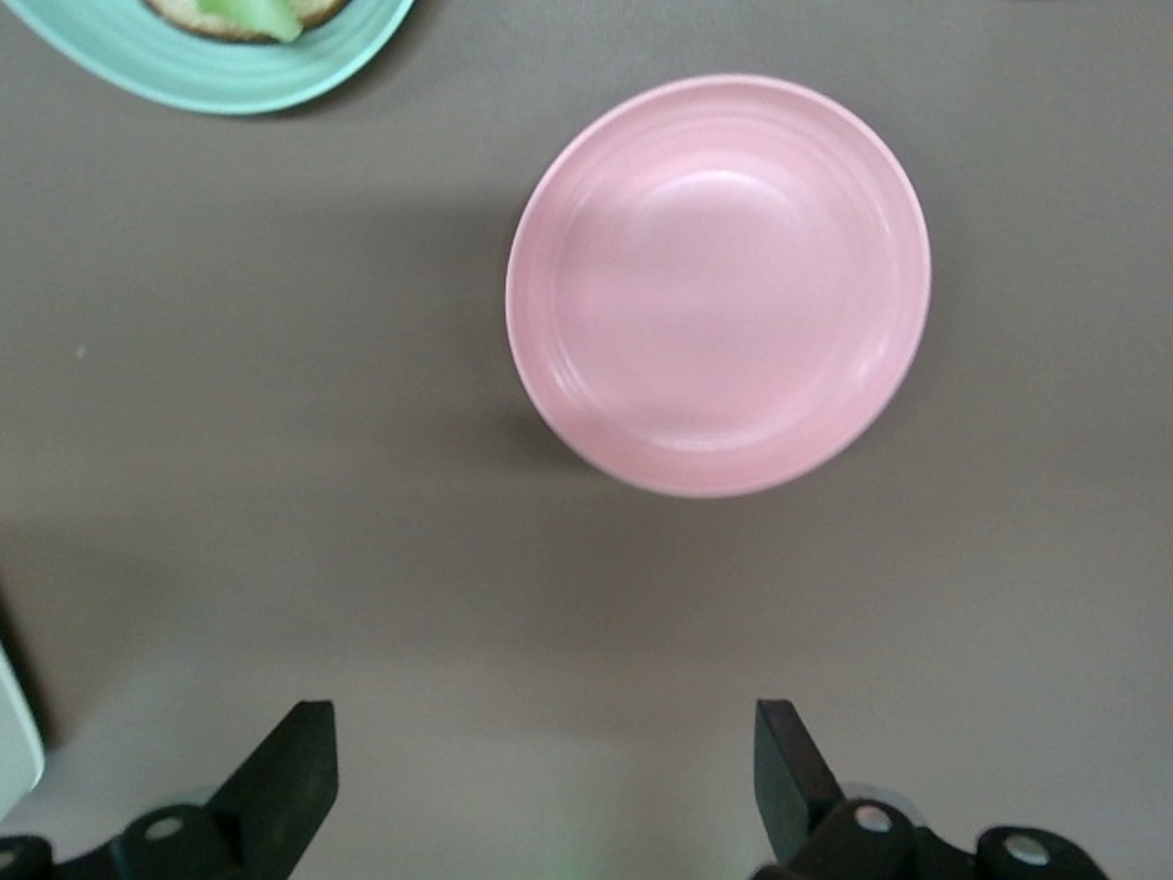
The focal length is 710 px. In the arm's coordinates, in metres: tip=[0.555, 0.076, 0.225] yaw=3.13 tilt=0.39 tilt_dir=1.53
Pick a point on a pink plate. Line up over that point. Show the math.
Pink plate: pixel (719, 286)
Where the gripper would land: (574, 373)
Gap right in the picture ≈ 0.072 m
Gap up in the picture ≈ 0.040 m
Picture right, in the arm's axes = (cos(yaw), sin(yaw)) = (cos(3.13), sin(3.13)) = (-1.000, 0.012)
Picture up, in the arm's axes = (-sin(yaw), cos(yaw)) = (-0.012, -1.000)
Move = gap right × picture right + gap up × picture up = 0.072 × (-1.000, 0.012) + 0.040 × (-0.012, -1.000) = (-0.072, -0.039) m
New position = tip + move = (0.555, 0.076) + (-0.072, -0.039) = (0.483, 0.037) m
Length of the move = √((-0.072)² + (-0.039)²) = 0.082 m
Lined up before moving (within 0.02 m)? 0.082 ≥ 0.02, so no
